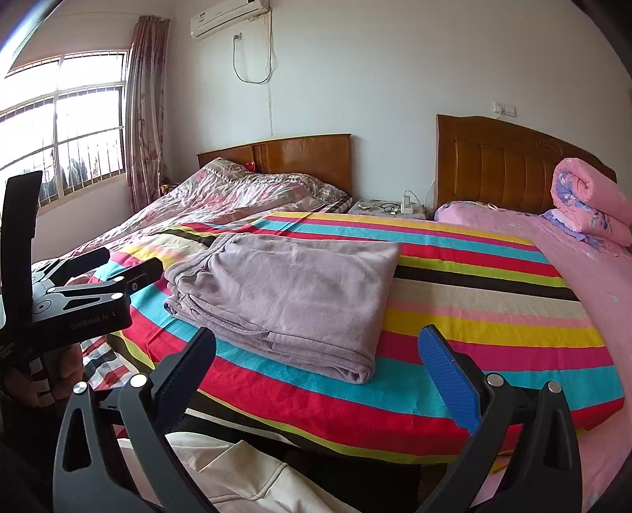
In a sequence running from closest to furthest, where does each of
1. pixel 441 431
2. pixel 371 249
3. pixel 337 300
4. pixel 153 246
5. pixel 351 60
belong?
pixel 441 431 < pixel 337 300 < pixel 371 249 < pixel 153 246 < pixel 351 60

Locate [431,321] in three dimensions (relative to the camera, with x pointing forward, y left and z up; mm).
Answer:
(291, -151, -80)

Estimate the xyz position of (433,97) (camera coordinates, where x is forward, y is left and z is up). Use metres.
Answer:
(1.252, -0.789, 1.114)

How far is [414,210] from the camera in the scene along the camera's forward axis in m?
1.442

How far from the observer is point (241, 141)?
1.896 m

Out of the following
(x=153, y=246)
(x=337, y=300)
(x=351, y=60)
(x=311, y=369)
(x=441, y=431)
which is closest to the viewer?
(x=441, y=431)

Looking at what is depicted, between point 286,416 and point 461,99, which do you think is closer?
point 286,416

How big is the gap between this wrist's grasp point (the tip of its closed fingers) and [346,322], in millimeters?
120

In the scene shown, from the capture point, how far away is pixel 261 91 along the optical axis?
1632 millimetres

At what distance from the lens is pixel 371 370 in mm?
208

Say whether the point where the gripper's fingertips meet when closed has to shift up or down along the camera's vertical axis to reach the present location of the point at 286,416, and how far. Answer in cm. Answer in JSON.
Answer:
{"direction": "down", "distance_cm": 11.0}

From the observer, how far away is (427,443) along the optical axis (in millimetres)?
154

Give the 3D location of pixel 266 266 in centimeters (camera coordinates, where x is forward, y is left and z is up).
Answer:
(34.0, 7.2, -0.7)

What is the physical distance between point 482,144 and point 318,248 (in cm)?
148.5

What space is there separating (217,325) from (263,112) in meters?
1.970

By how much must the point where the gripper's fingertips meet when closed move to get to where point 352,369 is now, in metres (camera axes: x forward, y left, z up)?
(0.082, -0.031, -0.065)

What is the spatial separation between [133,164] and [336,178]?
6.157ft

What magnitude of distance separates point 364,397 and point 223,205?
1621mm

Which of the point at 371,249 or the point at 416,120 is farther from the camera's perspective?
the point at 416,120

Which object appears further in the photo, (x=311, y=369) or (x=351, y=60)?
(x=351, y=60)

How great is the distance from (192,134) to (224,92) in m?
0.578

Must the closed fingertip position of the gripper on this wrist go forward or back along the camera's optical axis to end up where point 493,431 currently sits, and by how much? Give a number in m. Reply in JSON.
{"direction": "back", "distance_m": 0.088}

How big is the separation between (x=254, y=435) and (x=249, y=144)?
6.845ft

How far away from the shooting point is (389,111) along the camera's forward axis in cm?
141.3

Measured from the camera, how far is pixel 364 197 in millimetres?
1767

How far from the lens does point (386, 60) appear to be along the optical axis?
123.2 centimetres

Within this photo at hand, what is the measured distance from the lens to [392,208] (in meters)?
1.523
